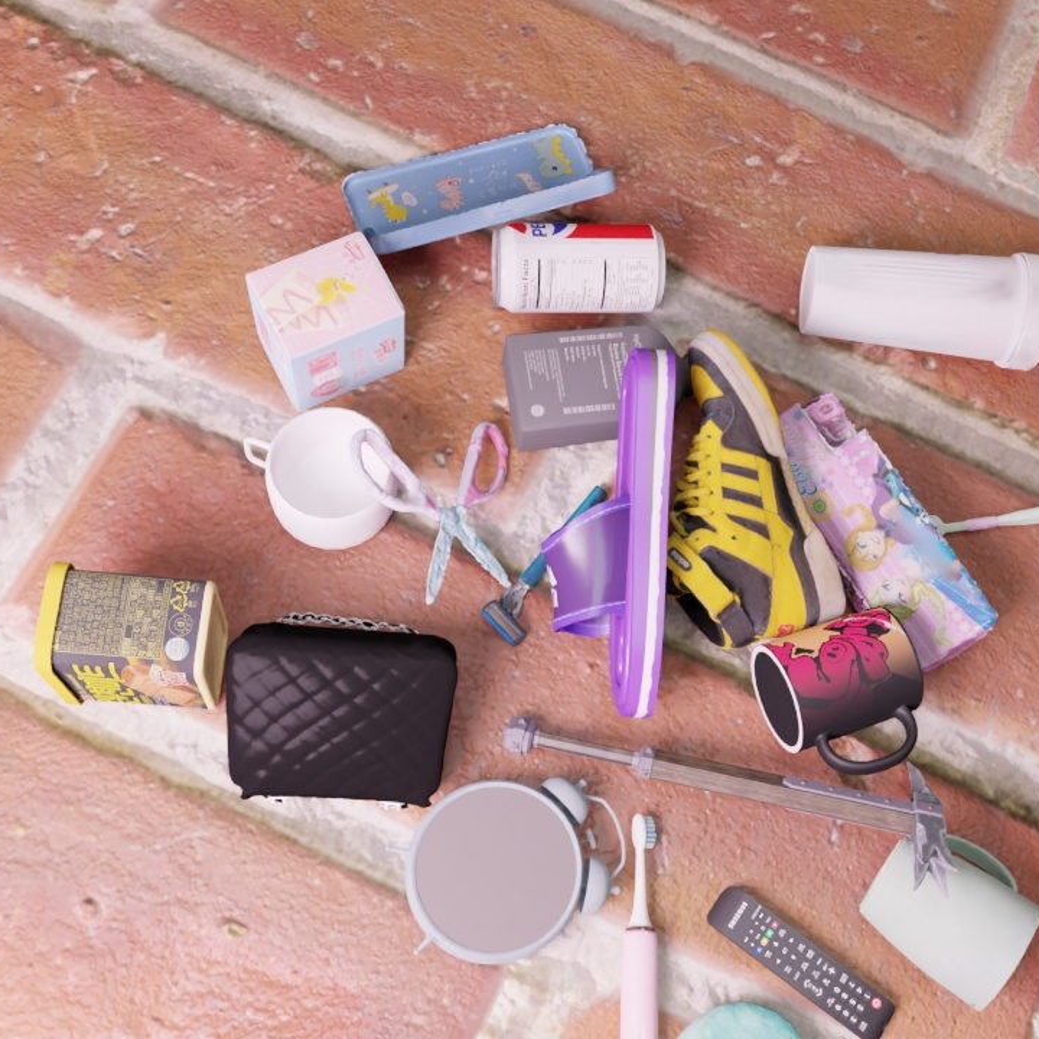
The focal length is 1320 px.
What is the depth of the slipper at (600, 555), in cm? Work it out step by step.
Opposite edges: (644, 348), (623, 716)
True size across the view ≈ 26.7 cm
Size in the image = √((644 − 623)² + (716 − 348)²) = 369 px
Depth = focal length × true size ÷ size in the image = 1320 × 26.7 ÷ 369 = 95.5 cm
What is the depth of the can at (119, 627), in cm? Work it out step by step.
Opposite edges: (35, 635), (227, 635)
True size across the view ≈ 12.9 cm
Size in the image = 227 − 35 = 192 px
Depth = focal length × true size ÷ size in the image = 1320 × 12.9 ÷ 192 = 88.7 cm
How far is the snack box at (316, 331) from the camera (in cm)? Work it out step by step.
Opposite edges: (300, 253), (358, 388)
True size across the view ≈ 11.1 cm
Size in the image = √((358 − 300)² + (388 − 253)²) = 147 px
Depth = focal length × true size ÷ size in the image = 1320 × 11.1 ÷ 147 = 99.7 cm
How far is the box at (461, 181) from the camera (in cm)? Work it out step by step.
Opposite edges: (352, 217), (589, 158)
True size across the view ≈ 20.1 cm
Size in the image = √((589 − 352)² + (217 − 158)²) = 244 px
Depth = focal length × true size ÷ size in the image = 1320 × 20.1 ÷ 244 = 108.7 cm
